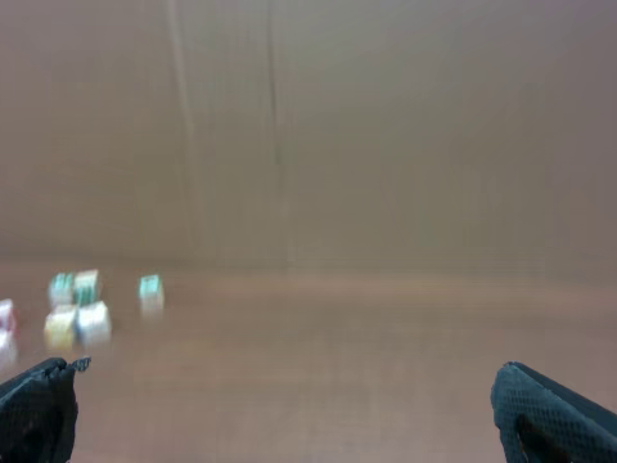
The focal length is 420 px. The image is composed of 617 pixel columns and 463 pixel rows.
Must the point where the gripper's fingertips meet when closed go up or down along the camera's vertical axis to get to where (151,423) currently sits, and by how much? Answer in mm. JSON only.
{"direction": "down", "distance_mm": 139}

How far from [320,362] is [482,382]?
0.520 feet

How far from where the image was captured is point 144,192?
685 mm

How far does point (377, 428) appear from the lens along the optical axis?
13.93 inches

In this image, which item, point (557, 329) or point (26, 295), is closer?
point (557, 329)

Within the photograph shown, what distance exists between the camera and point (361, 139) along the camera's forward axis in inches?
22.60

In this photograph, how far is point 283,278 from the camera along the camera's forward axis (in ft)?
2.094

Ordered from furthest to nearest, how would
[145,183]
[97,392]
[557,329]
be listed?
1. [145,183]
2. [557,329]
3. [97,392]

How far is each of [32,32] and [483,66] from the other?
26.25 inches

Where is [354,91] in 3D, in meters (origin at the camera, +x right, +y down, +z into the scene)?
(0.060, -0.185, 0.555)

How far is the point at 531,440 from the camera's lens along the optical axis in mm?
86

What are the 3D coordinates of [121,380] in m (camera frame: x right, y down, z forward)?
(-0.195, 0.155, 0.427)

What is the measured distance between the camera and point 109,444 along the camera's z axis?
1.145 feet

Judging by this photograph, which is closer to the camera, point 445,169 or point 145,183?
point 445,169

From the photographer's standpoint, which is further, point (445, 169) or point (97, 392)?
point (445, 169)

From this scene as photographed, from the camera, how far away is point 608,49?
0.483 m

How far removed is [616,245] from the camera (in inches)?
21.80

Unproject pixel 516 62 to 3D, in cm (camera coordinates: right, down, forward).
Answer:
(24.9, -20.3, 50.5)

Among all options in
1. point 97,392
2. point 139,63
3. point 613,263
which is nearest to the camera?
point 97,392

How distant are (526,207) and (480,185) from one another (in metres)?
0.067

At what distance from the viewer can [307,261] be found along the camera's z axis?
65.7 cm

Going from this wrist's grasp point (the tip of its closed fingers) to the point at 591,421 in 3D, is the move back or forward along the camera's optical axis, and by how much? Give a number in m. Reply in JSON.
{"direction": "back", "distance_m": 0.024}

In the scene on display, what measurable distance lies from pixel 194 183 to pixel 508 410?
61.6cm

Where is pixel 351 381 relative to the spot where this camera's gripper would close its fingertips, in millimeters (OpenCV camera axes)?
(45, 113, 316)

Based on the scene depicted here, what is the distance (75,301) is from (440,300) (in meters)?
0.513

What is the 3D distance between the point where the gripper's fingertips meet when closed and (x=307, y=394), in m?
0.324

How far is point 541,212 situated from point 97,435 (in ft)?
1.875
